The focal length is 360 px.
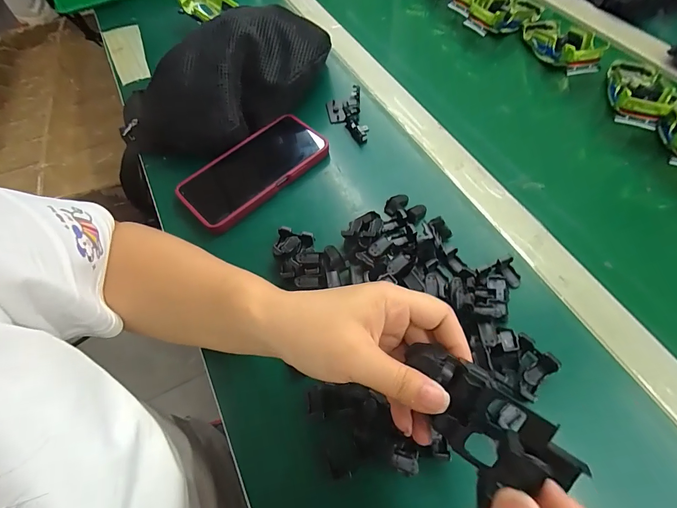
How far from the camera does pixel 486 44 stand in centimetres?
52.8

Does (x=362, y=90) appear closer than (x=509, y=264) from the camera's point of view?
No

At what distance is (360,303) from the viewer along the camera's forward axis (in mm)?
215

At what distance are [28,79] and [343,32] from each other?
29.12 inches

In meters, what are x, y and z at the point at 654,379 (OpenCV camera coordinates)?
(0.248, 0.098, 0.287)

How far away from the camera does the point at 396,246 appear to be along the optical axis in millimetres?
343

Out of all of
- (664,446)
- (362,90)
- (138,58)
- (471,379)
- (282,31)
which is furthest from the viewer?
(138,58)

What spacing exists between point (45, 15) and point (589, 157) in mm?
1436

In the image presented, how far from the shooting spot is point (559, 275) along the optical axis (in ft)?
1.086

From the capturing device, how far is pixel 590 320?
1.020 feet

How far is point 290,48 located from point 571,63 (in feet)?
1.113

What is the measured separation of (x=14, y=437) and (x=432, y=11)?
2.322 feet

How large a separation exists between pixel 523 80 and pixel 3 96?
3.309 feet

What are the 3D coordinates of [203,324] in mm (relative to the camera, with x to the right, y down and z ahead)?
(-95, 49, 251)

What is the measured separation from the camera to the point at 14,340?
0.168m

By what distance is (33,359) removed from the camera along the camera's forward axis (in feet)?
0.580

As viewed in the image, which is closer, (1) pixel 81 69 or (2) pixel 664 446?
(2) pixel 664 446

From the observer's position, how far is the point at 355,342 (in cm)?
20.0

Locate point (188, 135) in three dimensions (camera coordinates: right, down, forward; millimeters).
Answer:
(-173, -136, 409)

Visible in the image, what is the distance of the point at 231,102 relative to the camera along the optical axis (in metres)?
0.408

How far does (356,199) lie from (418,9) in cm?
46.6

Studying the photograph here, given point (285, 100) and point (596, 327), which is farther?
point (285, 100)

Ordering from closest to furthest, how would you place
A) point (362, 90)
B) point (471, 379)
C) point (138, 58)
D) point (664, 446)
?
1. point (471, 379)
2. point (664, 446)
3. point (362, 90)
4. point (138, 58)
